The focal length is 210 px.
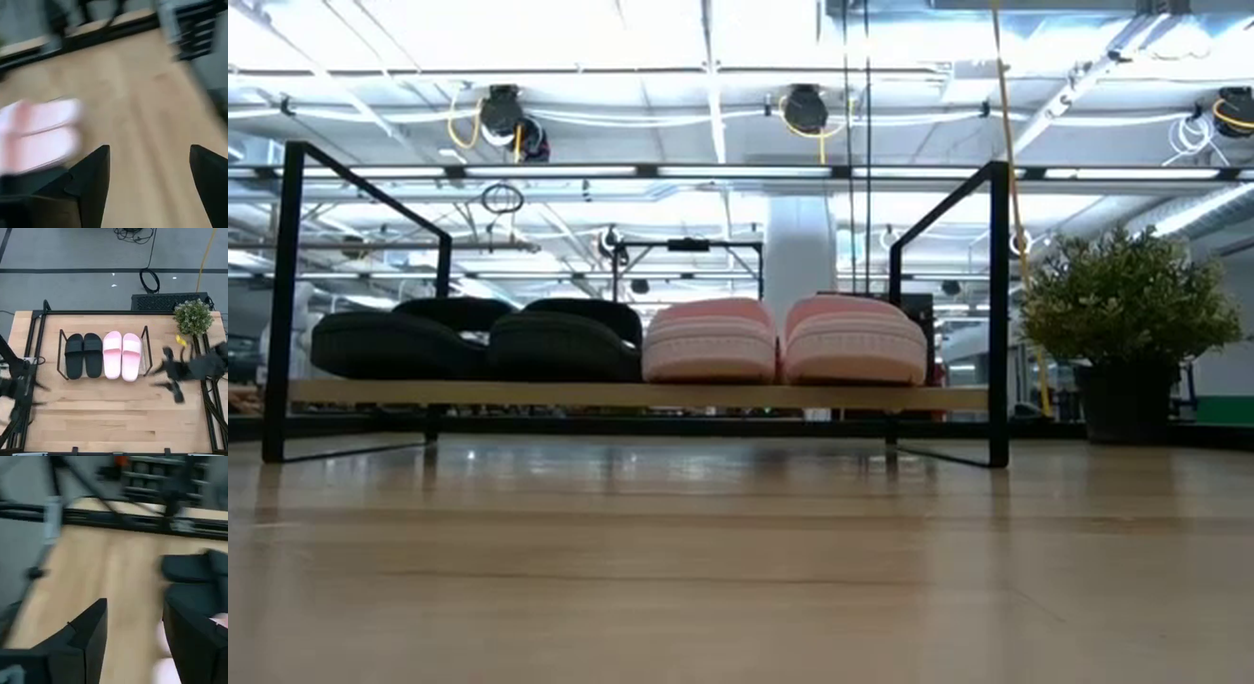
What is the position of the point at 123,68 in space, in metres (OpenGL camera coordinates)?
(0.031, 0.147, -0.670)

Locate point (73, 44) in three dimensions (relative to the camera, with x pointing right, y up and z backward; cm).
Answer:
(-15.3, 26.2, -79.2)

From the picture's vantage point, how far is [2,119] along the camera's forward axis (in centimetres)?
49.3

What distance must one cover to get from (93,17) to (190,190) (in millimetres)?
835

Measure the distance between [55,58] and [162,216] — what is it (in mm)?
659

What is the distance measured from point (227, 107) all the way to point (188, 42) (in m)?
0.392

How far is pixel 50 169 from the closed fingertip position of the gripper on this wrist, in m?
0.348

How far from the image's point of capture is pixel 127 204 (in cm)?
40.3

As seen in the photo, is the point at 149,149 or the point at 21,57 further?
the point at 21,57

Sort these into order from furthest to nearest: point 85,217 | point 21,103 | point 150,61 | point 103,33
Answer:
point 103,33 > point 150,61 > point 21,103 > point 85,217

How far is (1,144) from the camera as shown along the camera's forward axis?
43.6cm

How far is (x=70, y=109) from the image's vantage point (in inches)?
19.48

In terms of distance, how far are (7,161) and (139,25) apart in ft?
2.110

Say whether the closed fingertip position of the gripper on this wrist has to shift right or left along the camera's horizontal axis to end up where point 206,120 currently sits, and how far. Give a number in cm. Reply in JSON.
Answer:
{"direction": "right", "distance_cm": 20.5}

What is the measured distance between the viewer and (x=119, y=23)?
2.680 ft

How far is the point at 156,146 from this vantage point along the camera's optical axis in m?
0.470

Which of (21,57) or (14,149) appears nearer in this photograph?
(14,149)

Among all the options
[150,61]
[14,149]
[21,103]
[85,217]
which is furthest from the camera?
[150,61]

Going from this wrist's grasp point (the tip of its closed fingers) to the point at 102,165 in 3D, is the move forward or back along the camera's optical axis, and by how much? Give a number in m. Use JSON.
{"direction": "back", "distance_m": 0.024}

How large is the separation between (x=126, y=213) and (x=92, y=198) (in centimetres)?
36.0

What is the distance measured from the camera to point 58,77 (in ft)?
2.336

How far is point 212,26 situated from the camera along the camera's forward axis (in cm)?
74.7

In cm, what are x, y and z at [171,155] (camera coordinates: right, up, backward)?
(12.8, -9.3, -44.8)

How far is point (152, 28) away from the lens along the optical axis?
0.774 meters

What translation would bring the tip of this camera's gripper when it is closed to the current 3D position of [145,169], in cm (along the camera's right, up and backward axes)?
(5.0, -10.1, -33.4)

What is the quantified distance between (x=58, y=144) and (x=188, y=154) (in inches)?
11.08

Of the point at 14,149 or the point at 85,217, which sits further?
the point at 14,149
